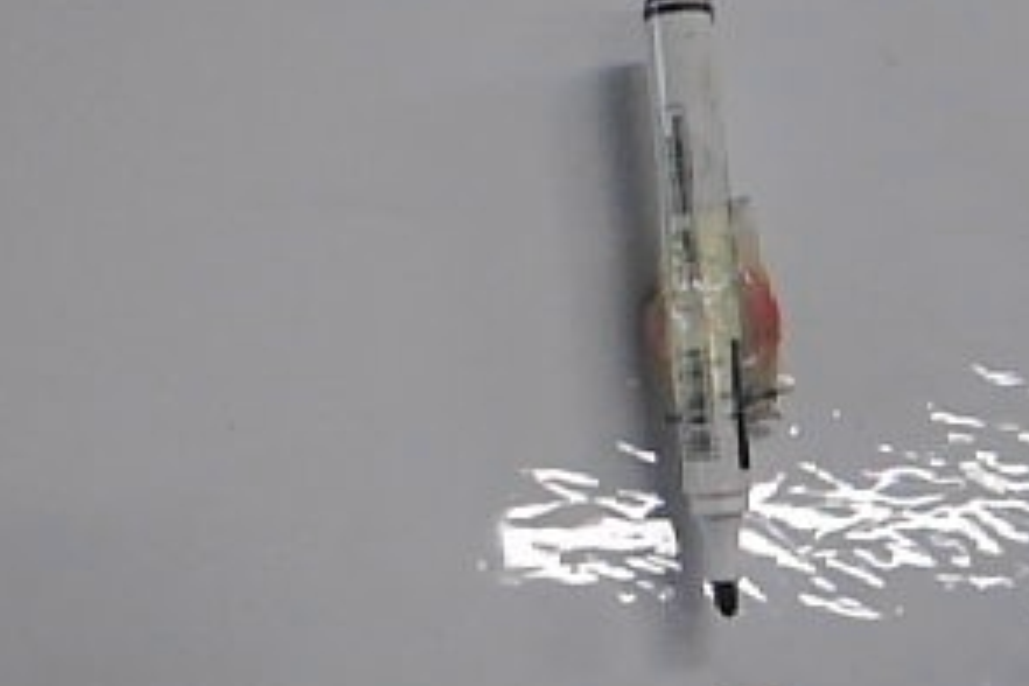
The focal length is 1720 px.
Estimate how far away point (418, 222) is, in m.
0.38
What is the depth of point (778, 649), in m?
0.38
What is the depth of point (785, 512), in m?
0.38
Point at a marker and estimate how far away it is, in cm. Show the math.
Pixel: (701, 281)
Edges: (660, 296), (744, 291)
Size in the image = √((744 − 660)² + (296 − 291)²) = 84 px
Actual size ≈ 1.7 cm
Distance from the camera = focal length × actual size ÷ size in the image = 1720 × 1.7 ÷ 84 = 34.8 cm
